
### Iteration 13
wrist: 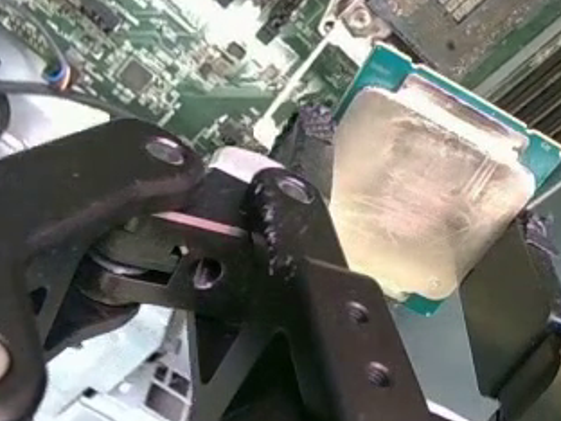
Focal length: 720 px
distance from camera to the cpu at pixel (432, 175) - 14cm.
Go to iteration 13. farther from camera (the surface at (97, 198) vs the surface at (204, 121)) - The surface at (204, 121).

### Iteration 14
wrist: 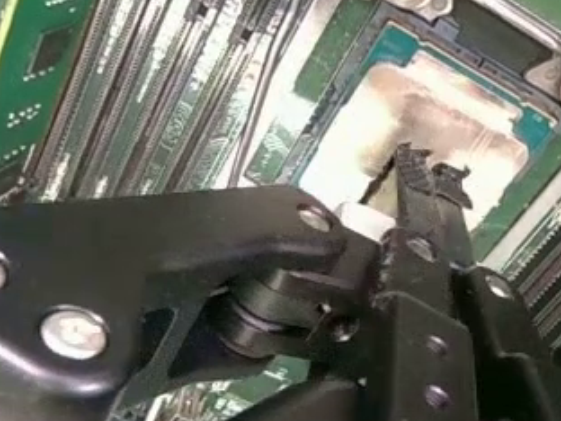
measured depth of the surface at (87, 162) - 18cm.

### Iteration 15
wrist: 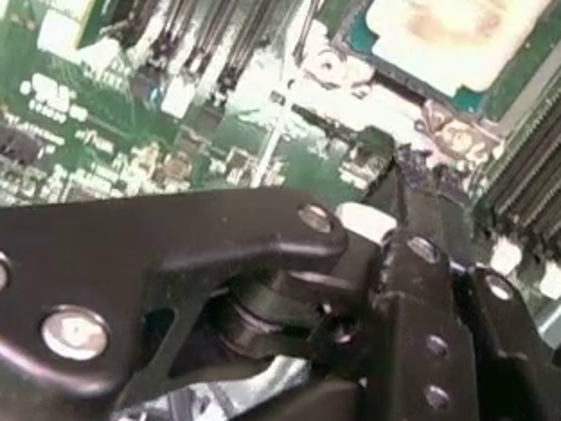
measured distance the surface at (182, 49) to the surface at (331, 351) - 13cm.

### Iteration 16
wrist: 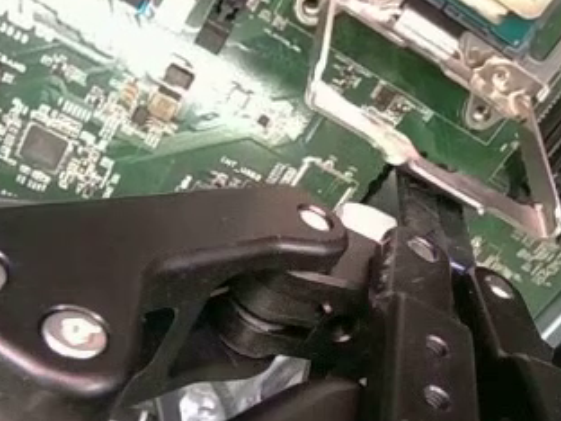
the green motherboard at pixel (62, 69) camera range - 20cm.
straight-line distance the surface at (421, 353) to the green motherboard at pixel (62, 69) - 15cm.
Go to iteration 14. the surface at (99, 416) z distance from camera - 7cm.
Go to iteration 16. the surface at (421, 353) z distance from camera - 9cm.

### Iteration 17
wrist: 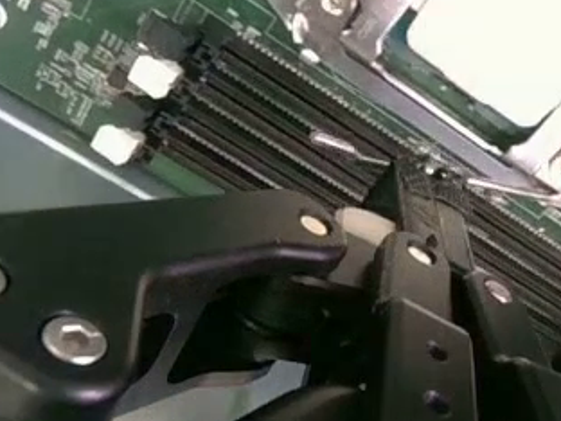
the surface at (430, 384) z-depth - 8cm.
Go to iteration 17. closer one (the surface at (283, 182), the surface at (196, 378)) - The surface at (196, 378).
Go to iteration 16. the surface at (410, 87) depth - 20cm.
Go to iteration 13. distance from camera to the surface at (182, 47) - 31cm.
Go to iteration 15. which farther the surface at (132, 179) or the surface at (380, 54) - The surface at (132, 179).
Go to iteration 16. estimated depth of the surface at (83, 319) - 7cm.
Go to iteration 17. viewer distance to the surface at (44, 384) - 7cm.
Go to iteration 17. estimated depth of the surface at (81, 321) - 8cm.
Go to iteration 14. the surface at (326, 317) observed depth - 11cm.
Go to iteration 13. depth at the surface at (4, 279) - 7cm.
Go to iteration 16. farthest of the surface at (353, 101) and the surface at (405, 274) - The surface at (353, 101).
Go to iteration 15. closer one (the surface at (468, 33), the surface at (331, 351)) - The surface at (331, 351).
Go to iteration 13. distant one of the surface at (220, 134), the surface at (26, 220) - The surface at (220, 134).
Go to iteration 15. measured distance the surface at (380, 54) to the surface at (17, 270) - 15cm.
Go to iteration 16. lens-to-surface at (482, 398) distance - 10cm.
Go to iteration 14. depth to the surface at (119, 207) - 9cm.
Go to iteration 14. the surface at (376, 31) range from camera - 15cm.
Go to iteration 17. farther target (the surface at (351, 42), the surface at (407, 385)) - The surface at (351, 42).
